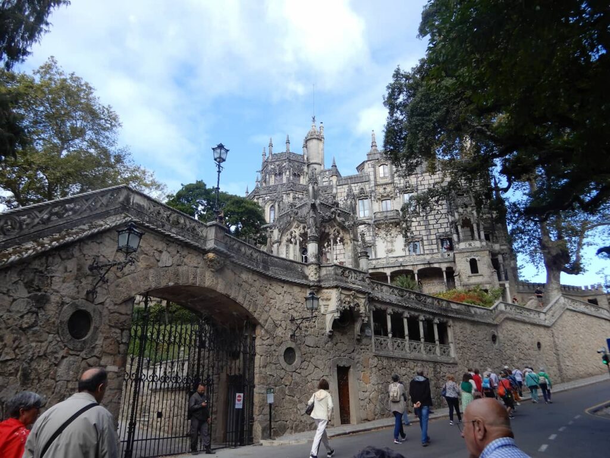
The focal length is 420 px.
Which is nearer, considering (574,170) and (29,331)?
(29,331)

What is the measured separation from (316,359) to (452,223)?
3197 cm

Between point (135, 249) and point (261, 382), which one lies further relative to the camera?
point (261, 382)

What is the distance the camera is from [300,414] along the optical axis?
13.2 metres

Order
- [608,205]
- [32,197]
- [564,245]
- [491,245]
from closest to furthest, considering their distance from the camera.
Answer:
[608,205] < [32,197] < [564,245] < [491,245]

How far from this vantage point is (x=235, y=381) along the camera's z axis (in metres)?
12.7

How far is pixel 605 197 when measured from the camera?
11.9 m

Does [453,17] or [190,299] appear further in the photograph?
[190,299]

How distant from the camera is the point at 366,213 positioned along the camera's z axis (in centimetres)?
4791

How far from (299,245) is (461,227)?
2733 cm

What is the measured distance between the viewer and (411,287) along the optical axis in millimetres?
30719

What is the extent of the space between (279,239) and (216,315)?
22.8 feet

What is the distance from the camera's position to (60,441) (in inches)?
111

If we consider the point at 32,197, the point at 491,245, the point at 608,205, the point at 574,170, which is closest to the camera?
the point at 574,170

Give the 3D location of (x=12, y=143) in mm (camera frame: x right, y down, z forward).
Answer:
(-7152, -2088, 10203)

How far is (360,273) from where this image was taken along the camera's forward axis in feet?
54.1

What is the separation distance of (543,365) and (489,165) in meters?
17.5

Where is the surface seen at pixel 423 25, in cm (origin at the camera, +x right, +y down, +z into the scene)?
(478, -818, 1680)

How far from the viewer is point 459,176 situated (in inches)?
662

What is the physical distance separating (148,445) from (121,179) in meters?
15.0

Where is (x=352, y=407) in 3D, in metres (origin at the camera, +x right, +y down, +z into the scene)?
(1.71, 6.37, 14.91)

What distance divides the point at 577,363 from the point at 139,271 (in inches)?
1176

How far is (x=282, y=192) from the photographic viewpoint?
55.1 metres
